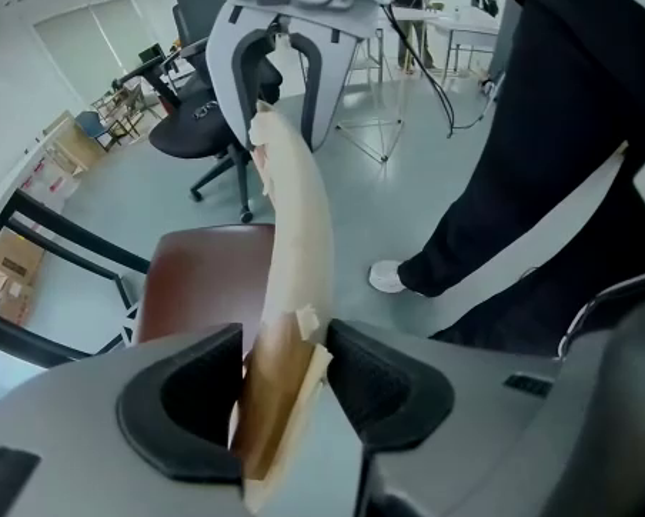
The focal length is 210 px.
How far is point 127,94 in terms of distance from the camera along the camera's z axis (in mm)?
2158

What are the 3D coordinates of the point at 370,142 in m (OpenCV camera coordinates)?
(0.294, -0.653, 1.124)

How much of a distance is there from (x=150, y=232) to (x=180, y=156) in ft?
2.216

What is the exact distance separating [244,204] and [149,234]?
2.267 feet

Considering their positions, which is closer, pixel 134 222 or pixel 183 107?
pixel 183 107

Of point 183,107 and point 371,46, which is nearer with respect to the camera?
point 183,107

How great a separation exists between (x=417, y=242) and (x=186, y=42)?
1875mm

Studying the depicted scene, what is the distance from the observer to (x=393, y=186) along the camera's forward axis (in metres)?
0.987

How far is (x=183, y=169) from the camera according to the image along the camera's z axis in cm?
123.9

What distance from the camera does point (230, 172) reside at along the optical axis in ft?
3.750

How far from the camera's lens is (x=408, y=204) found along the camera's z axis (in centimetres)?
94.0

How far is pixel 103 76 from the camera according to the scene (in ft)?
5.476

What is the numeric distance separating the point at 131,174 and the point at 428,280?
7.316 ft

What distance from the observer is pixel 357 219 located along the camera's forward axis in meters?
0.933

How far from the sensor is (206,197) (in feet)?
3.541

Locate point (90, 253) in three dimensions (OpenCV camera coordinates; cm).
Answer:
(-161.1, 3.9, 99.5)

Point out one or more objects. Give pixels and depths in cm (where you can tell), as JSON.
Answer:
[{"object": "seat", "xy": [193, 279]}, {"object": "rail", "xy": [294, 220], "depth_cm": 9.5}]

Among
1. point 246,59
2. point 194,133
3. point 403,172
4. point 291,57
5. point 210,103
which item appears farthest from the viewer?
point 291,57
